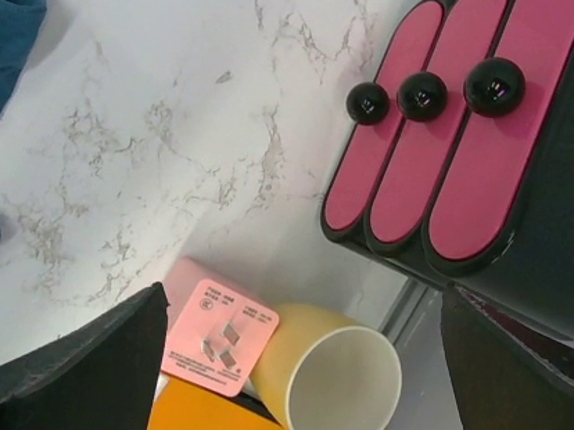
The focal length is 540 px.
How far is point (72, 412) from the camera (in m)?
0.090
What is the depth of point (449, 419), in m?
0.450
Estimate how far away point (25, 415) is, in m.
0.075
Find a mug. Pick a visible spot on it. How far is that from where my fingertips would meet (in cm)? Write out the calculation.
Where the fingertips would meet: pixel (302, 301), depth ≈ 14.9 cm
Mug: pixel (333, 391), depth ≈ 35.9 cm
Forward = object depth − fingertip depth = 35.9 − 14.9 = 21.0 cm
Right of the fingertips ≈ 1.8 cm
Down from the fingertips ≈ 8.9 cm
Distance = √(forward² + right² + down²) = √(21.0² + 1.8² + 8.9²) = 22.9 cm
